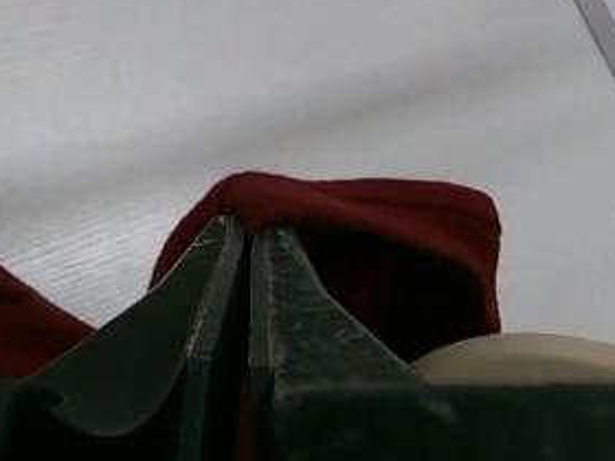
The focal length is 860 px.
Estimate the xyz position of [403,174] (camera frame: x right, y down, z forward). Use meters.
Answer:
(0.050, -0.030, 0.453)

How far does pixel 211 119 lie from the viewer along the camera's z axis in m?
0.410

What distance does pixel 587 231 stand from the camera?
50.1cm

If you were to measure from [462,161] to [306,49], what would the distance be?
4.18 inches

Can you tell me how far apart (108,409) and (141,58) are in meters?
0.352

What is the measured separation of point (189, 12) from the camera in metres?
0.427

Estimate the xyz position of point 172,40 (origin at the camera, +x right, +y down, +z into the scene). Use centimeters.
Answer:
(-6.7, -9.4, 41.6)

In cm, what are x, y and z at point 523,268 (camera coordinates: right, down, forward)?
(11.6, 2.0, 46.8)

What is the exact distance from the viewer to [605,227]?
51.0 centimetres

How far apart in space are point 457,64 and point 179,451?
459 mm

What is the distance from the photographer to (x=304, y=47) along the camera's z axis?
0.454m

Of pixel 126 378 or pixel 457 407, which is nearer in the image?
pixel 457 407

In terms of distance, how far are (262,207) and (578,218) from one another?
0.385 m

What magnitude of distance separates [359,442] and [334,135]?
1.354ft

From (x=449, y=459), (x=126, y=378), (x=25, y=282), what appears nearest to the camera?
(x=449, y=459)

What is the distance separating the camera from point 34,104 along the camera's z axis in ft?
1.212

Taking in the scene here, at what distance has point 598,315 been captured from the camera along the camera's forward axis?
48.1 cm

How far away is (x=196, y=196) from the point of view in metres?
0.391

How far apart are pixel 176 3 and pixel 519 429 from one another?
418mm

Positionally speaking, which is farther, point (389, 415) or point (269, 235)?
point (269, 235)

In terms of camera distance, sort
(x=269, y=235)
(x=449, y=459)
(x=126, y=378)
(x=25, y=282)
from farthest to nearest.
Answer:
(x=25, y=282), (x=269, y=235), (x=126, y=378), (x=449, y=459)

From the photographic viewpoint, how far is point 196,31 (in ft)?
1.393
